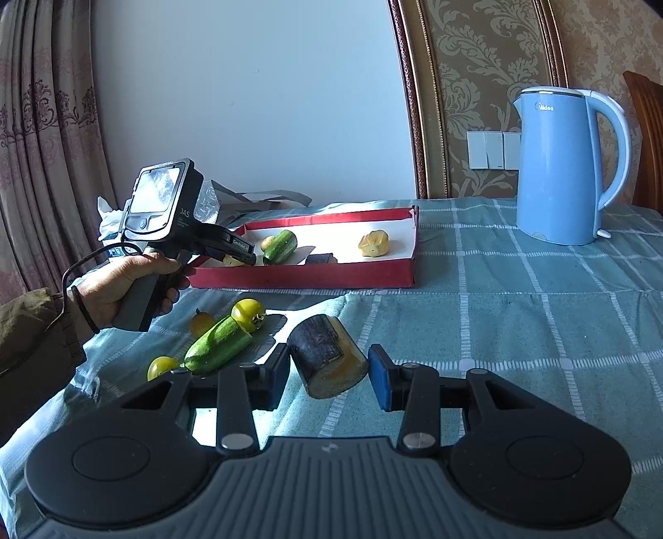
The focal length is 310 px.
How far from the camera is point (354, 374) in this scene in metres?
0.120

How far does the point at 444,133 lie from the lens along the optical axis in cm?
61.8

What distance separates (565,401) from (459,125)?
0.630m

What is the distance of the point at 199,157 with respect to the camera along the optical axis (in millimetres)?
940

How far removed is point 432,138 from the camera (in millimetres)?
628

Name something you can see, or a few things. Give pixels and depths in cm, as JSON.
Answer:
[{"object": "small brown fruit", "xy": [201, 321], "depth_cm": 30.3}, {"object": "tray", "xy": [306, 275], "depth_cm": 35.6}, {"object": "blue kettle", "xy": [568, 165], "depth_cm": 31.8}, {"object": "cucumber", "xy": [218, 350], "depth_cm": 25.6}]

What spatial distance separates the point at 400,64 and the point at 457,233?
0.429 m

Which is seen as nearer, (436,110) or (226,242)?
(226,242)

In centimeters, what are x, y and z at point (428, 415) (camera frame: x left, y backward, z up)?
(-2.4, -6.6, -3.3)

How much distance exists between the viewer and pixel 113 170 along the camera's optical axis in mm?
1089

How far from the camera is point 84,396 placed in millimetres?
232

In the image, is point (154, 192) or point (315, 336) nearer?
point (315, 336)

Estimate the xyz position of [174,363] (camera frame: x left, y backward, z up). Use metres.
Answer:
(0.134, -0.238, -0.076)

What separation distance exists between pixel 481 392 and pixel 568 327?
23.3 centimetres

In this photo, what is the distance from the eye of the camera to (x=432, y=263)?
0.379 meters

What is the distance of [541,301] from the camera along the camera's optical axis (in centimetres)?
26.2

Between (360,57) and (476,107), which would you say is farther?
(360,57)

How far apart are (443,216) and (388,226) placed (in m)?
0.120
